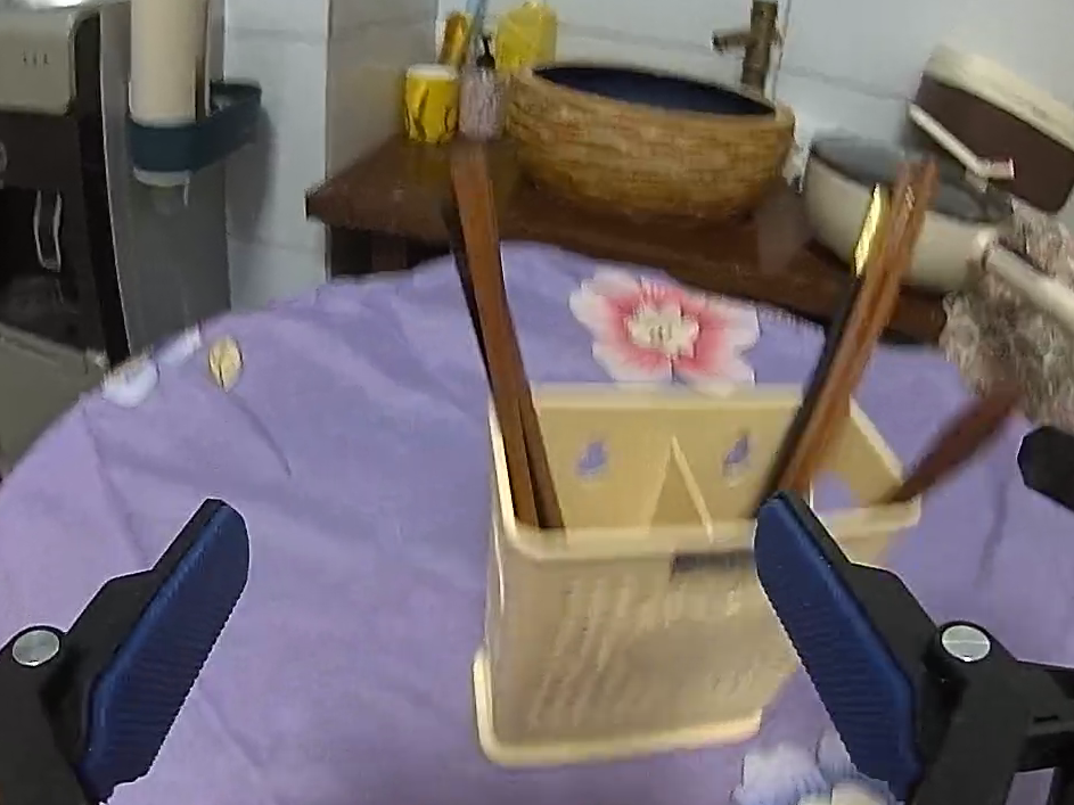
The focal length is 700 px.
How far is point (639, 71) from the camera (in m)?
1.046
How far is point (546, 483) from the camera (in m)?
0.230
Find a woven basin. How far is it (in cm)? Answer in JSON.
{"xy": [633, 140], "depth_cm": 74.8}
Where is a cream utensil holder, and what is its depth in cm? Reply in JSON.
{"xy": [633, 634], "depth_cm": 21.1}
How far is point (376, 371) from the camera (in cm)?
49.3
